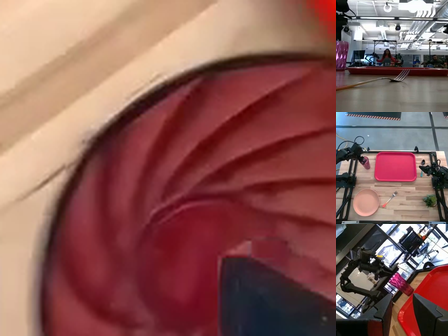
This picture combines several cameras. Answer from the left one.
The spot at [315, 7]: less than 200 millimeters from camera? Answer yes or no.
No.
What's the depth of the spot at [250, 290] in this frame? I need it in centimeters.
That's 9.6 centimeters.
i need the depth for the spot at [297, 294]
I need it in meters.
Somewhere near 0.094 meters.
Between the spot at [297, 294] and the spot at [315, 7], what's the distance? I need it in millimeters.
Roughly 204 millimeters in a straight line.
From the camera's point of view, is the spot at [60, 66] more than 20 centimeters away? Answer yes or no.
Yes.
